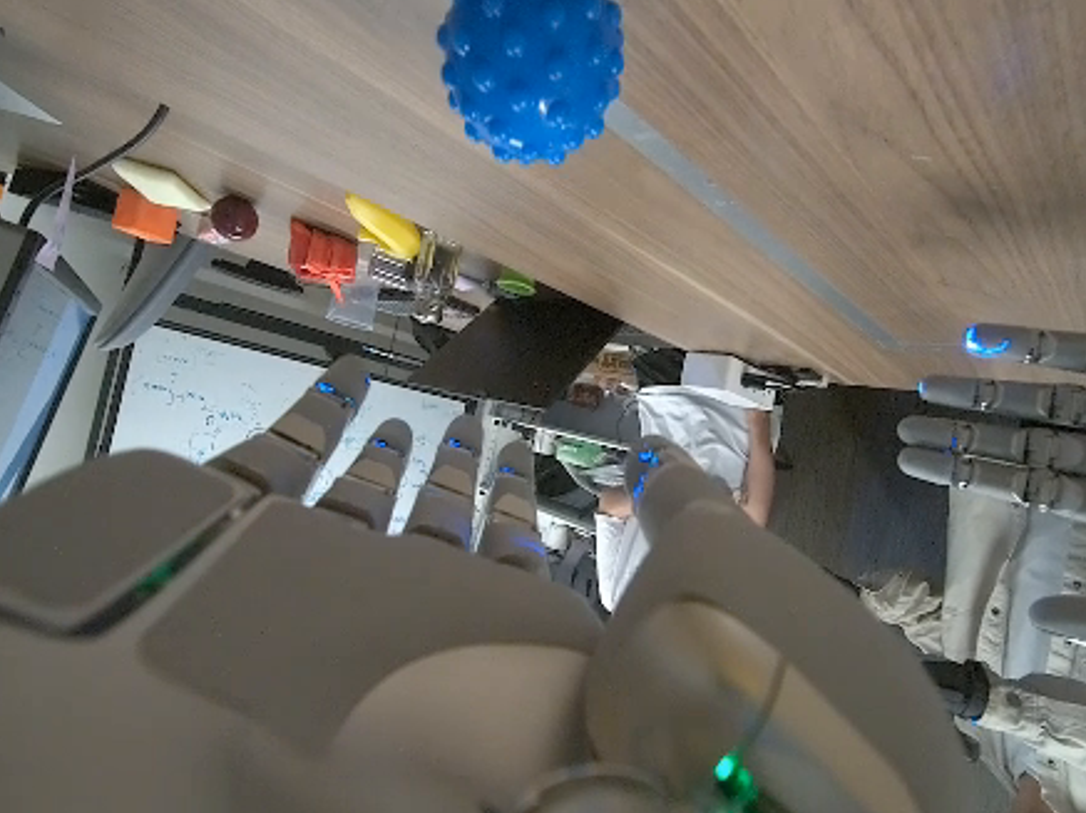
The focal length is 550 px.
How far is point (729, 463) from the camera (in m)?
1.678
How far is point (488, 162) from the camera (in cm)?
34.3
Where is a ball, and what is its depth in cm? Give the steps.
Position in the image: (530, 31)
Endpoints: (446, 53), (620, 53)
Size in pixels = 620 - 446 = 174 px
Actual size ≈ 5.4 cm
Distance = focal length · actual size / size in pixels = 550 · 5.4 / 174 = 17.1 cm
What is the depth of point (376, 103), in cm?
30.0
